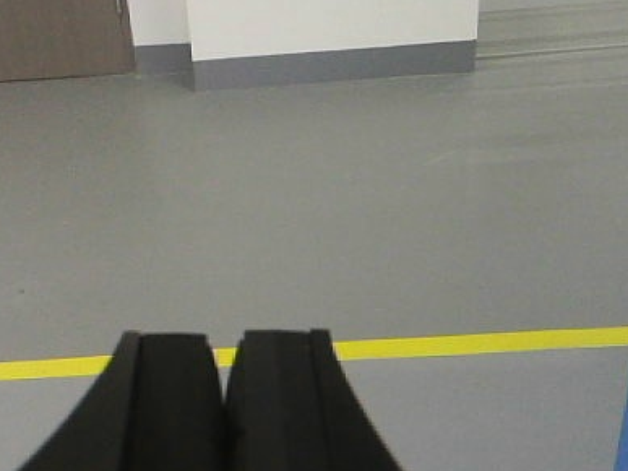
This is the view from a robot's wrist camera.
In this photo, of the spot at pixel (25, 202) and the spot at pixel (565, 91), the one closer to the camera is the spot at pixel (25, 202).
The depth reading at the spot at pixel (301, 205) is 2.0 m.
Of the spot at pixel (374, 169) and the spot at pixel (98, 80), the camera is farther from the spot at pixel (98, 80).
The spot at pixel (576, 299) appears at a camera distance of 1.6 m.
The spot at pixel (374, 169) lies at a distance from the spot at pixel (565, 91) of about 0.8 m.
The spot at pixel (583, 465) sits 1.3 m from the camera.
